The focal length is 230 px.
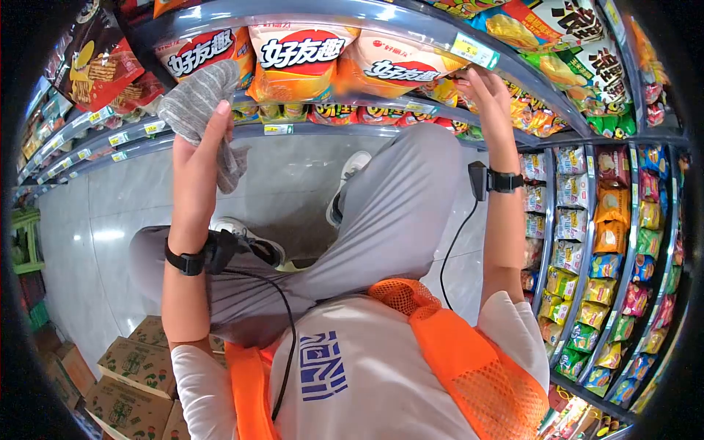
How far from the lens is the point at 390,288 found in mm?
422

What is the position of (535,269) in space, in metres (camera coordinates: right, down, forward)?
(0.999, 0.280, 0.933)

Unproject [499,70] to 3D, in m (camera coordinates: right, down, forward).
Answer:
(0.241, -0.249, 0.256)

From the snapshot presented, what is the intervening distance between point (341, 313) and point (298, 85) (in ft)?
1.194

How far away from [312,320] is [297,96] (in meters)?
0.368

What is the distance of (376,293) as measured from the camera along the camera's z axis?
0.441 metres

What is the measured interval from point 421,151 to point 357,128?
1.584 feet

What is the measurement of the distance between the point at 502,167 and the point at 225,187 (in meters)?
0.439

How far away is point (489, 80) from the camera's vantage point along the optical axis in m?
0.288

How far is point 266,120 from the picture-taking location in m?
0.602

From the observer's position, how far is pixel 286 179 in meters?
0.746

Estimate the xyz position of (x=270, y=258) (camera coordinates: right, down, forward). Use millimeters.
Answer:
(-259, 119, 647)

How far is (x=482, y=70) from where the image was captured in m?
0.280

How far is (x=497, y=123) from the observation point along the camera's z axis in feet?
0.941

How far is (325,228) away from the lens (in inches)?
31.46

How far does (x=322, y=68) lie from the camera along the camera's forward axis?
10.39 inches

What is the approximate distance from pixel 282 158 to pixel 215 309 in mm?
551
